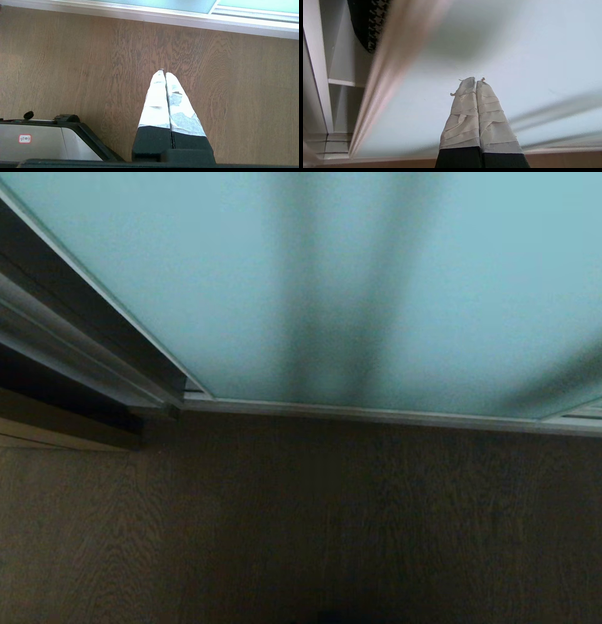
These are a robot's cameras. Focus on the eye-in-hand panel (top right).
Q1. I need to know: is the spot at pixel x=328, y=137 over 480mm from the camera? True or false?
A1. True.

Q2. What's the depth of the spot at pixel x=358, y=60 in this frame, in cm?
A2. 38.9cm.

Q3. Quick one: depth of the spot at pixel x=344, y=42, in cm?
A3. 39.1cm.

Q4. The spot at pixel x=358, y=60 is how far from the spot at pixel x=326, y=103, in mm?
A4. 179mm.

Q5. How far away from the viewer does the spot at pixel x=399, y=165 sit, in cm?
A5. 84.8cm.

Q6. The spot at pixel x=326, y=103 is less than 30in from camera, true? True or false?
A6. True.

